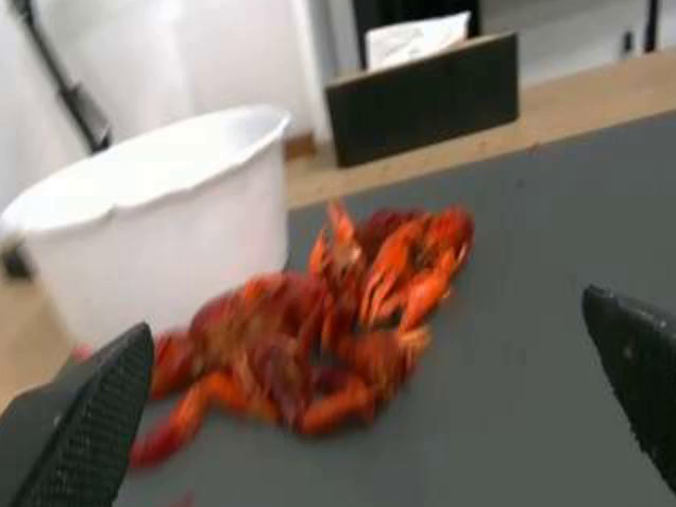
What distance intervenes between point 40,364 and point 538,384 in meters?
0.373

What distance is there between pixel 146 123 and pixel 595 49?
9.052 ft

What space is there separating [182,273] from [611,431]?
0.256 m

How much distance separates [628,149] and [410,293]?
28.3 centimetres

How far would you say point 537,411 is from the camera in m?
0.244

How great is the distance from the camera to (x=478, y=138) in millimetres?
622

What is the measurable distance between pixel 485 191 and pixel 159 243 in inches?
11.37

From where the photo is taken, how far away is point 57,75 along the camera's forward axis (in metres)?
0.665

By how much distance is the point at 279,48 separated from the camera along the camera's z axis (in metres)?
0.740

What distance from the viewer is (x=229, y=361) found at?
29.9 cm

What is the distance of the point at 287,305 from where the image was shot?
0.324 metres

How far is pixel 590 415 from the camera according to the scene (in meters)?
0.235

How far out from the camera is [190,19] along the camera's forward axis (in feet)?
2.445

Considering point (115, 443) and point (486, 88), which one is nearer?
point (115, 443)

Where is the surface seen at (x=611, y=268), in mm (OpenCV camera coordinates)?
(169, 7, 326)

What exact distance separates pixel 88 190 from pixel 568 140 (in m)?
0.471

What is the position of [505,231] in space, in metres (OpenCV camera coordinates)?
(0.127, -0.012, 0.401)

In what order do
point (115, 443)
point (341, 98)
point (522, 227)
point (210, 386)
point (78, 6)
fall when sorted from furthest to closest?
point (78, 6) > point (341, 98) > point (522, 227) > point (210, 386) > point (115, 443)

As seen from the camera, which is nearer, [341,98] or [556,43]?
[341,98]

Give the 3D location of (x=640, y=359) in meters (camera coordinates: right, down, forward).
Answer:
(0.060, 0.016, 0.103)

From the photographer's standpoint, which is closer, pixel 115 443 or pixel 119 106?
pixel 115 443

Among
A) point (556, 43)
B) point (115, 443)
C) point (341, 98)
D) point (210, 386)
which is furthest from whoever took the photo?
point (556, 43)

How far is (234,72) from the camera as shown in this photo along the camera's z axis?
755 millimetres
